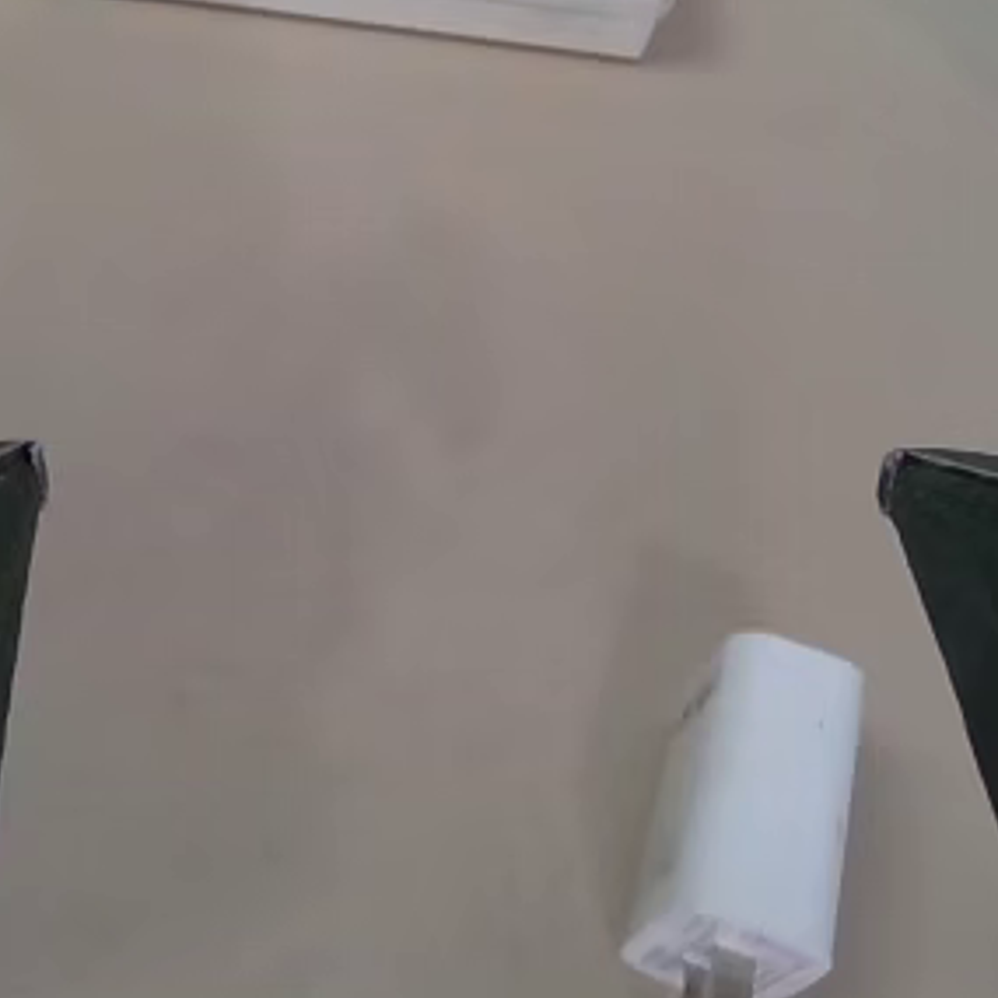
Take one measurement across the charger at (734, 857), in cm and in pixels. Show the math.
Real size ≈ 2.7 cm
Edges: (649, 838), (837, 881)
Size in the image = sqrt((837 - 649)^2 + (881 - 838)^2) = 193 px
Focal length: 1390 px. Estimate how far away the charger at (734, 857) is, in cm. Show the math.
Depth = focal length * real size / size in the image = 1390 * 2.7 / 193 = 19.4 cm
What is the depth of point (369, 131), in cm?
30.8
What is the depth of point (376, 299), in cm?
28.3
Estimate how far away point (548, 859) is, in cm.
22.3
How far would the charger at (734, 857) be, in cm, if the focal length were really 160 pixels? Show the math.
Depth = focal length * real size / size in the image = 160 * 2.7 / 193 = 2.2 cm
